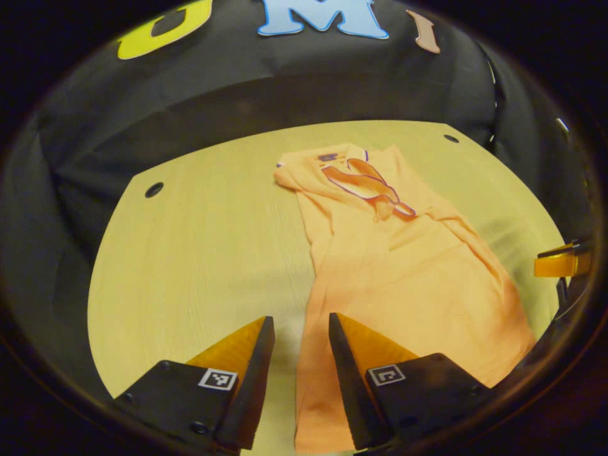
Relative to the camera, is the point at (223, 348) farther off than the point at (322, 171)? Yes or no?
No
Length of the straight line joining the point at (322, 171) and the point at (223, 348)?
31.0 cm
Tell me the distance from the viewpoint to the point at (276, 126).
47.7 cm
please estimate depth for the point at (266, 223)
27.8 cm
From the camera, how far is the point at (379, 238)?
23.9 cm
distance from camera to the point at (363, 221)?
25.4 cm
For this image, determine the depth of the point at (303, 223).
27.0 cm
